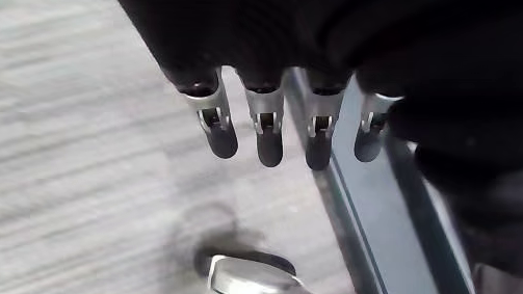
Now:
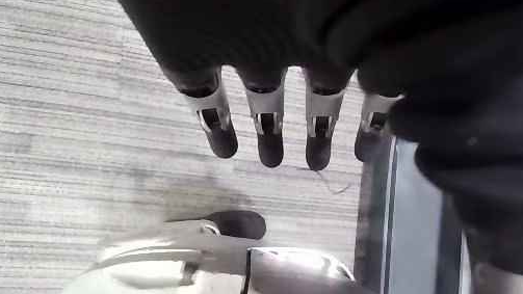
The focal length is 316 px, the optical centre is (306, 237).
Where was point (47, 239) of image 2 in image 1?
[50, 281]
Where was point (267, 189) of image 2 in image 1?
[231, 165]
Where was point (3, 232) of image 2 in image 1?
[9, 288]
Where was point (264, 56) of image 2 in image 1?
on the gripper
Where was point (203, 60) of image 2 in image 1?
on the gripper
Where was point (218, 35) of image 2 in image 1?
on the gripper
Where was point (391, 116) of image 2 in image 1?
on the gripper
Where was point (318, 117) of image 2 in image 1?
on the gripper
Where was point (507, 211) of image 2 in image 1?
on the gripper
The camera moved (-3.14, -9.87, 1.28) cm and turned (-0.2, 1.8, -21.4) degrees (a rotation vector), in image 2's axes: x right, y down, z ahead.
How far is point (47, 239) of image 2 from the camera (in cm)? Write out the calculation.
Match in image 1: (50, 281)
Lens distortion: small
With the camera's turn undone = (50, 281) rotated by (0.2, -1.8, 21.4) degrees = (35, 180)
Shift in y = 180 - 239 = -59 px
Pixels from centre = 180 - 237 = -57 px
Depth = (focal length * move down - pixels from centre * move ahead) / shift = (316 * (-9.87) - (-57) * 1.28) / (-59) = (-3118.92 - (-72.96)) / (-59) = -3045.96 / (-59) = 51.6 cm
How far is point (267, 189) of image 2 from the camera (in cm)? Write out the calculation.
Match in image 1: (231, 165)
Lens distortion: small
With the camera's turn undone = (231, 165) rotated by (0.2, -1.8, 21.4) degrees = (253, 139)
Shift in y = 139 - 189 = -50 px
Pixels from centre = 139 - 237 = -98 px
Depth = (focal length * move down - pixels from centre * move ahead) / shift = (316 * (-9.87) - (-98) * 1.28) / (-50) = (-3118.92 - (-125.44)) / (-50) = -2993.48 / (-50) = 59.9 cm
